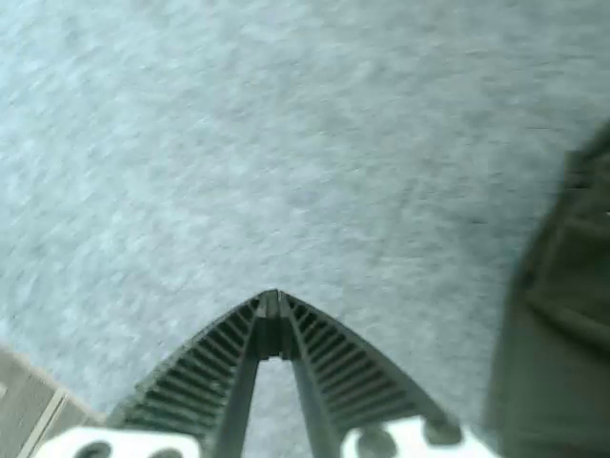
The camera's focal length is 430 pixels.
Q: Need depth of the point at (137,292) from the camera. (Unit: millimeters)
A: The camera is 303 millimeters from the point at (137,292).
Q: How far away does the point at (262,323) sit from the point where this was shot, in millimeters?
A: Approximately 120 millimeters.
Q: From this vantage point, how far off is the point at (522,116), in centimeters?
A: Depth: 26.7 centimeters.
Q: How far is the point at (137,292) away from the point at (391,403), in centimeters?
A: 25.6 centimeters or so.
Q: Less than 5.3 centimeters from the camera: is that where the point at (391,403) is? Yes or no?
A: No.
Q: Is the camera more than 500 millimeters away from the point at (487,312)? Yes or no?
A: No.
